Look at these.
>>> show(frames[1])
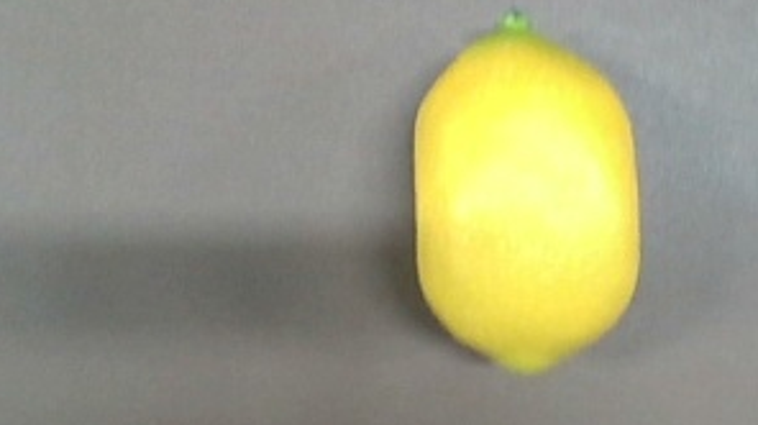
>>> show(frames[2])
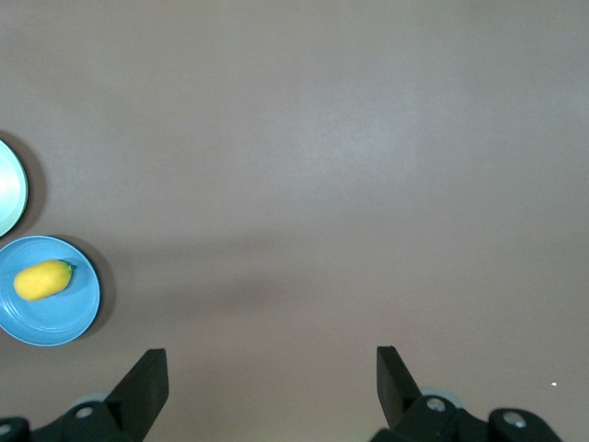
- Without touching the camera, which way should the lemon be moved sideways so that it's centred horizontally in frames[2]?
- right
